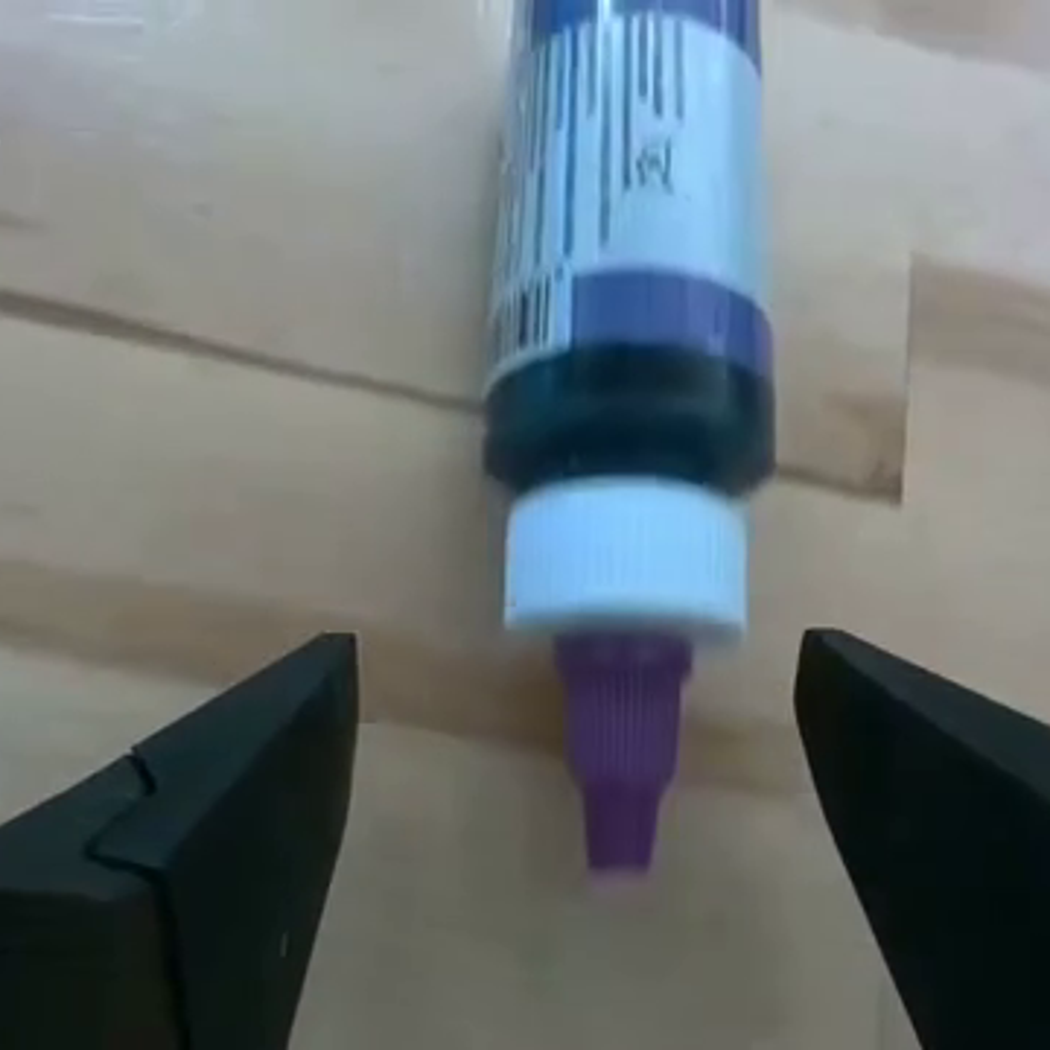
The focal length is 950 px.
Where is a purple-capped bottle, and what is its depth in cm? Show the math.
Position in the image: (628, 447)
Edge pixels: (488, 436), (771, 436)
Size in the image = 771 − 488 = 283 px
Real size ≈ 3.1 cm
Distance from the camera = focal length × real size / size in the image = 950 × 3.1 / 283 = 10.4 cm
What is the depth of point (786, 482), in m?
0.135
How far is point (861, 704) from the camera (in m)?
0.091
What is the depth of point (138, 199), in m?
0.137
